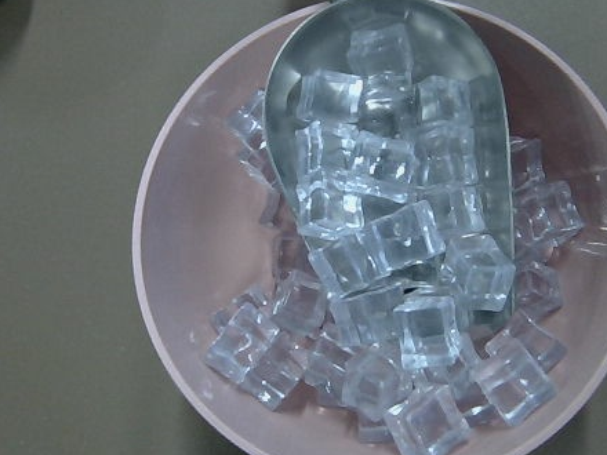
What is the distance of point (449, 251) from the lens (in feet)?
0.82

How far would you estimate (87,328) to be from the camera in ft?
1.18

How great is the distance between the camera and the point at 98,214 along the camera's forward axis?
37.3 centimetres

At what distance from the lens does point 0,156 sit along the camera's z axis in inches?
15.38

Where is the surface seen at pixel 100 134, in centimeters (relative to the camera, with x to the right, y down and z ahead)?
(-11.9, -5.5, 38.4)

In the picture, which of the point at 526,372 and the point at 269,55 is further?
the point at 269,55

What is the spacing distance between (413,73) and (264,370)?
0.14 meters

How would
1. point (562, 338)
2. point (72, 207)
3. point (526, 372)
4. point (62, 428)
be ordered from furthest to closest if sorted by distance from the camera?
point (72, 207) → point (62, 428) → point (562, 338) → point (526, 372)

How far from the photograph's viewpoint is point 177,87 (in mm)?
384

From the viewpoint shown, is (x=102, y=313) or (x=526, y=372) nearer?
(x=526, y=372)

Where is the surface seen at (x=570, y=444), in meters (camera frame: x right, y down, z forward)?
(0.132, 0.108, 0.307)

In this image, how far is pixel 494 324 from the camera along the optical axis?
25.4 cm

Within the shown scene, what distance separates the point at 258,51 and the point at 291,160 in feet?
0.17

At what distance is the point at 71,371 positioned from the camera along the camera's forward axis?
0.35 meters

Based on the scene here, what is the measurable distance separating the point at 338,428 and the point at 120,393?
131 mm

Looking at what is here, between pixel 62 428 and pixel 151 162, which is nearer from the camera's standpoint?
pixel 151 162

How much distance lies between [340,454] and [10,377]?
20.1 cm

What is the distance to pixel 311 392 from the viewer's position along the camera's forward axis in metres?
0.29

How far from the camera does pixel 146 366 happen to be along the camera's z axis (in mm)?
350

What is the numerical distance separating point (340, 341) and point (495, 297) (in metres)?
0.06

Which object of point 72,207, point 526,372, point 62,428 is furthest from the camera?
point 72,207

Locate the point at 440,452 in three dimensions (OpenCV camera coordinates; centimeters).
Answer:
(5.3, 8.7, 24.2)

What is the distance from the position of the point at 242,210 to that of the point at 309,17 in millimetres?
106
